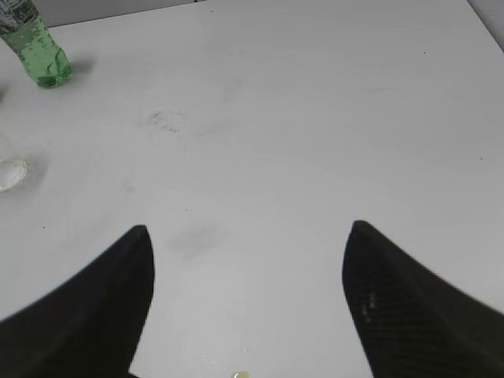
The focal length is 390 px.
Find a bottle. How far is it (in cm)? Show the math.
Location: (24, 31)
Endpoints: (14, 52), (48, 31)
Apparent span = sqrt((48 - 14)**2 + (52 - 31)**2) = 40 px
Physical span ~ 5.4 cm
Depth = focal length * physical span / apparent span = 390 * 5.4 / 40 = 52.6 cm
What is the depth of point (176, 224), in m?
0.392
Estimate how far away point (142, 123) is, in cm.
49.2
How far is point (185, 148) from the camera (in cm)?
45.3
